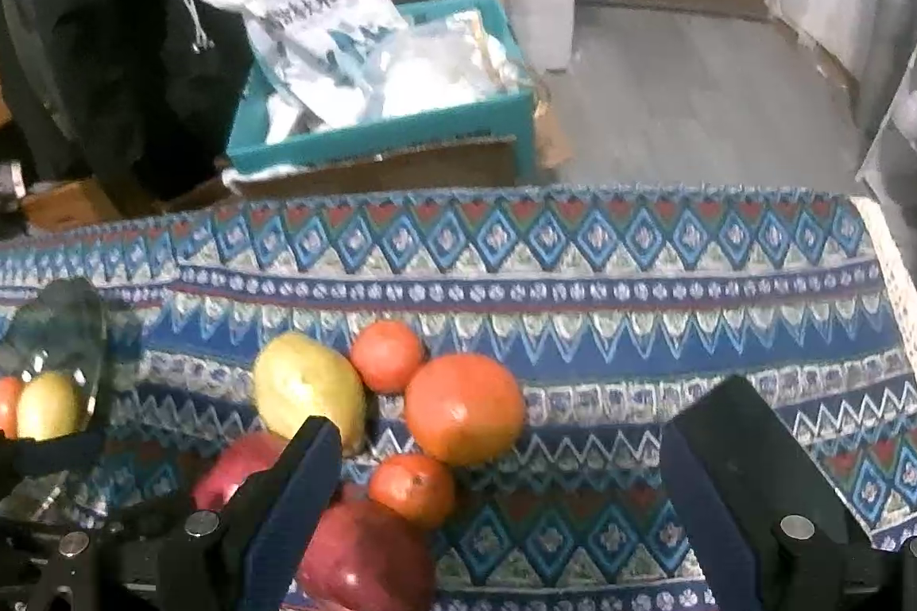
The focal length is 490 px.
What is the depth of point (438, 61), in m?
0.507
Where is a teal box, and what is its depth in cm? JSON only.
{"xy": [497, 116], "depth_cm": 50.4}
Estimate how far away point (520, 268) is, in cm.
34.6
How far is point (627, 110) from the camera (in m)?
1.052
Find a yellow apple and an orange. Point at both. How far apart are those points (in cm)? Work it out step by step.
Yellow apple: pixel (303, 378), depth ≈ 24.8 cm
Orange: pixel (466, 407), depth ≈ 24.7 cm
Gap across the image ≈ 9.0 cm
Depth gap = 24.8 - 24.7 = 0.1 cm
Total distance = sqrt(gap across the image^2 + depth gap^2) = sqrt(9.0^2 + 0.1^2) = 9.0 cm
